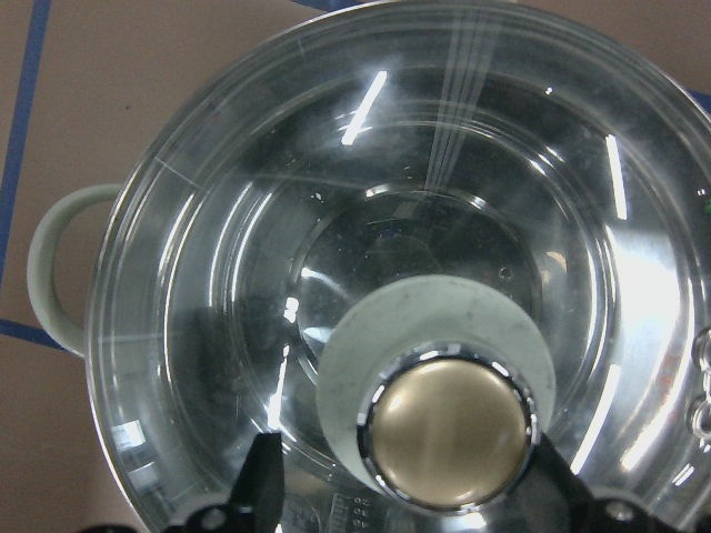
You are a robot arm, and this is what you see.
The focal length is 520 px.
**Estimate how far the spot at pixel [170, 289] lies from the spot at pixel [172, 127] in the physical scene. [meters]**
~0.060 meters

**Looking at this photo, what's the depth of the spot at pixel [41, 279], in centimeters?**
~19.3 centimeters

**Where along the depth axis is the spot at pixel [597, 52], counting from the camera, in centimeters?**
~17.3 centimeters

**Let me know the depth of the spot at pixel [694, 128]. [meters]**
~0.171 meters

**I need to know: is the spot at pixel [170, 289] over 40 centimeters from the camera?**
No

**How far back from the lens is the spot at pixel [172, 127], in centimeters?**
~17.3 centimeters

